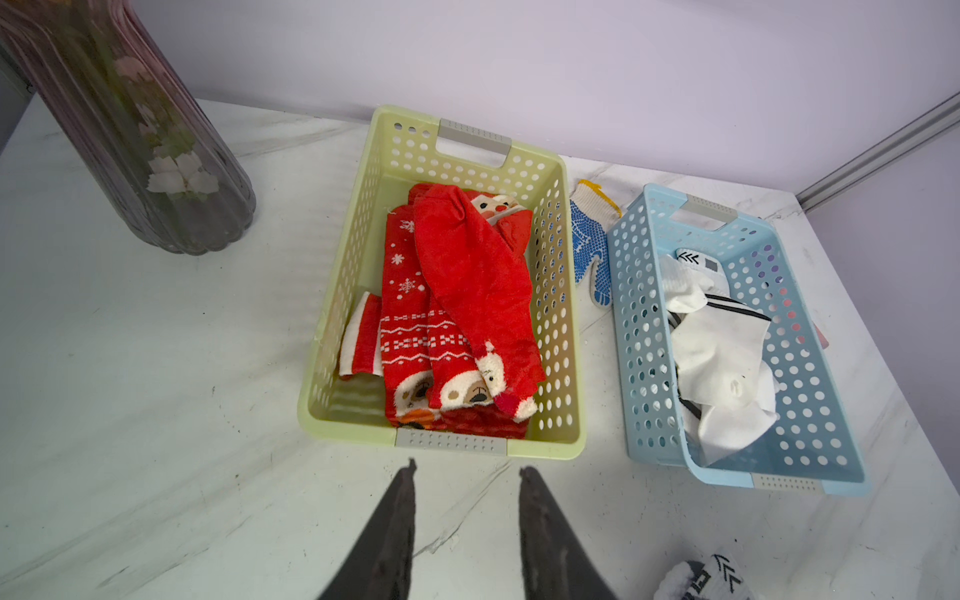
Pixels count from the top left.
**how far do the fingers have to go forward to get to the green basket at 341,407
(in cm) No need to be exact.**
16 centimeters

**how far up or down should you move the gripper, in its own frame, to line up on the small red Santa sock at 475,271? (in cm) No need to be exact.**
3 centimeters down

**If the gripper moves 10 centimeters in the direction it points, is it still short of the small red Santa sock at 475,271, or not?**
Yes

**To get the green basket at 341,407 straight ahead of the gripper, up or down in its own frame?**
Down

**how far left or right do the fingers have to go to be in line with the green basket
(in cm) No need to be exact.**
11 centimeters to the left

